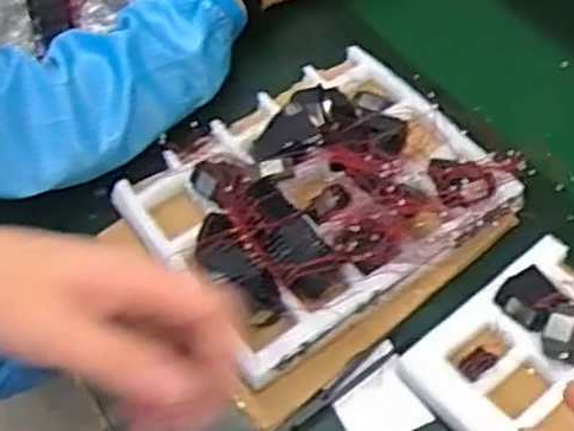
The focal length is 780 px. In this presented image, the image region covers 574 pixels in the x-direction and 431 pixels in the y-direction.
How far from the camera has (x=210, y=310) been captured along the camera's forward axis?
12.93 inches

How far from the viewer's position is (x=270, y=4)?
741 mm

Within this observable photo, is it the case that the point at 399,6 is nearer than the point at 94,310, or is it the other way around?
the point at 94,310

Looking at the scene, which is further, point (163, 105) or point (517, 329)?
point (163, 105)

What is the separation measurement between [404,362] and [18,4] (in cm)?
52.5

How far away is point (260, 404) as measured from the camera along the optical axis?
528mm

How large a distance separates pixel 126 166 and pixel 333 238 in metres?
0.19

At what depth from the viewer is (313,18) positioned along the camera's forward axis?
0.74 meters

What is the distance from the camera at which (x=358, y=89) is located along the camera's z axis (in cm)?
67.3

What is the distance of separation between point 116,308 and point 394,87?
413mm

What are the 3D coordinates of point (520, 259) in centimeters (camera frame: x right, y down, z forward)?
(16.4, 3.1, 55.0)

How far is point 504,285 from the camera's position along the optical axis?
54.1 centimetres

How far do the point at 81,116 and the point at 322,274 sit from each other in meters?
0.22

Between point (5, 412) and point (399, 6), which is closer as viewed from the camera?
point (399, 6)

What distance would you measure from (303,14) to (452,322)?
1.159 ft

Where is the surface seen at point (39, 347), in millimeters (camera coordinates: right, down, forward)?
(-99, 53, 312)

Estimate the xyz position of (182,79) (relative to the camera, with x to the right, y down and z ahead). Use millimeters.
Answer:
(-87, -113, 649)

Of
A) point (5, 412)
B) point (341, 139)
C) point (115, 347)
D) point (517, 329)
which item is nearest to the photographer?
point (115, 347)

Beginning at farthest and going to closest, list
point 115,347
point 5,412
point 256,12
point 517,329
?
point 5,412, point 256,12, point 517,329, point 115,347

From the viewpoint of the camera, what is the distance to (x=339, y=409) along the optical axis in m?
0.53

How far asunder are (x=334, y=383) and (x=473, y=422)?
0.10 m

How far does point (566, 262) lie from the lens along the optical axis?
55.9cm

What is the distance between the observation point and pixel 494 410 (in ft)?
1.66
